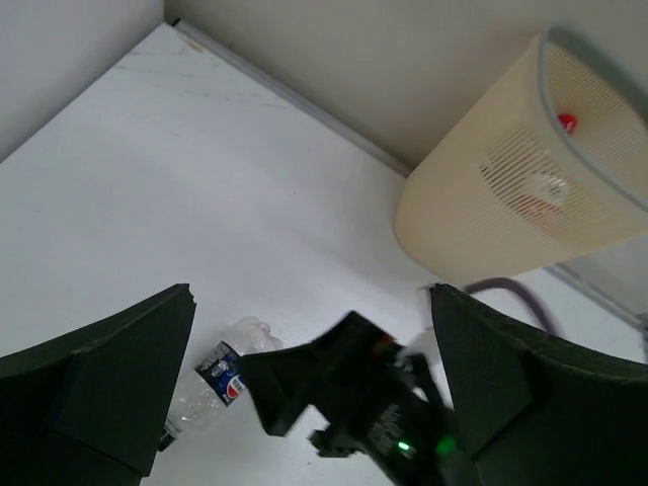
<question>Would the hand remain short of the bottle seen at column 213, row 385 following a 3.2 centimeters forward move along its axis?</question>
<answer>yep</answer>
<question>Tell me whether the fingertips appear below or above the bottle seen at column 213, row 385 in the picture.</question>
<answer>above</answer>
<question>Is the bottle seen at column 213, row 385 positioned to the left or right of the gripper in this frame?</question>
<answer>left</answer>
